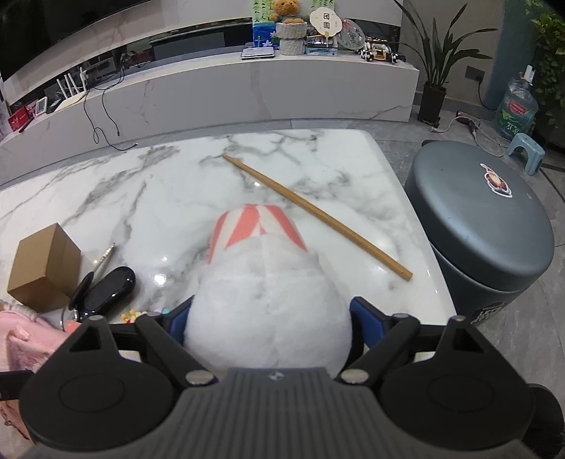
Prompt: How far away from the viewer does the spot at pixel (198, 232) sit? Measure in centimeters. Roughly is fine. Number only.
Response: 21

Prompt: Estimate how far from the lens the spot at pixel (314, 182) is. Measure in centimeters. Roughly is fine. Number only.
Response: 25

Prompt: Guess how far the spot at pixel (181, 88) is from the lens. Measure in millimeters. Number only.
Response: 980

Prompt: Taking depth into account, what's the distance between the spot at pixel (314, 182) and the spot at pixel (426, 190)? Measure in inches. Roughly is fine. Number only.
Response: 5

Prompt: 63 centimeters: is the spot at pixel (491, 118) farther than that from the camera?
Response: Yep

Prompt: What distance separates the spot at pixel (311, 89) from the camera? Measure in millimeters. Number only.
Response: 1039

